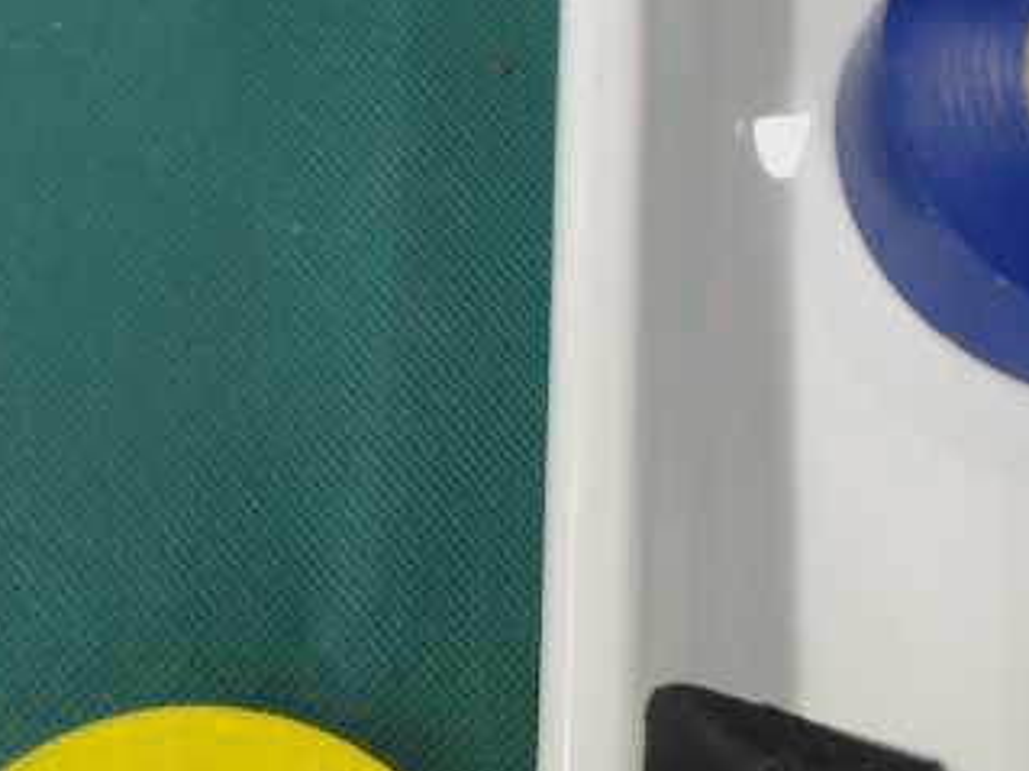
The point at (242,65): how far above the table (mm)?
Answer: 0 mm
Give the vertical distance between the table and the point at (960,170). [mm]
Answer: 21 mm
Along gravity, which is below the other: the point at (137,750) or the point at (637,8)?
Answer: The point at (137,750)
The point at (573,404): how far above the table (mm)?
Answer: 41 mm
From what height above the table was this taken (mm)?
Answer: 253 mm
